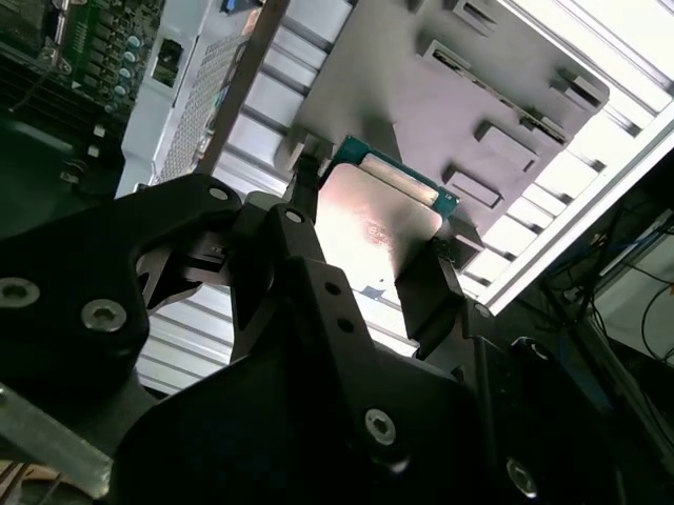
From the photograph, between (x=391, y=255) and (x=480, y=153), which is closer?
(x=391, y=255)

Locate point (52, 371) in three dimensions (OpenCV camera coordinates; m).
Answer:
(-0.039, 0.017, 0.057)

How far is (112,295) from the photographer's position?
0.067 m

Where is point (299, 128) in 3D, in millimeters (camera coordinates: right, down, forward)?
(-31, -107, 367)

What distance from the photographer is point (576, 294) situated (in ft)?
4.480

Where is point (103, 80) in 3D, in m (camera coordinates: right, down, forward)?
(-0.186, -0.137, 0.332)

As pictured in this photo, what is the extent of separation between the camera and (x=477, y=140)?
0.360 metres

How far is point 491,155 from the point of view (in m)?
0.374

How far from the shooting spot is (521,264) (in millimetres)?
449

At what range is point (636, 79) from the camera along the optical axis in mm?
343

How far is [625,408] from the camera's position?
3.554ft

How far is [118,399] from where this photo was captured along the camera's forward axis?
6.3 cm

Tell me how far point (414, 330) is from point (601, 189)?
0.360 meters

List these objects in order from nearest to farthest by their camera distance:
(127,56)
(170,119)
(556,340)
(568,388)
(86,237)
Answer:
1. (86,237)
2. (568,388)
3. (170,119)
4. (127,56)
5. (556,340)

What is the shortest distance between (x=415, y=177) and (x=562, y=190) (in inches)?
12.86

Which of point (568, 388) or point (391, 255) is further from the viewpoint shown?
point (391, 255)

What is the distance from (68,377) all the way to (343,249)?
10.6 cm

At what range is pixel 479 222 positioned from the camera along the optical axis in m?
0.415

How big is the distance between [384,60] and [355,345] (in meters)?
0.312

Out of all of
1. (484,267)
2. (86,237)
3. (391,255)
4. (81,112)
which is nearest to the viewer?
(86,237)

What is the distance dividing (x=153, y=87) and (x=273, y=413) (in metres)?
0.177

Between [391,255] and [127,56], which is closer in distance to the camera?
[391,255]

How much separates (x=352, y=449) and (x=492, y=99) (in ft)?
1.160
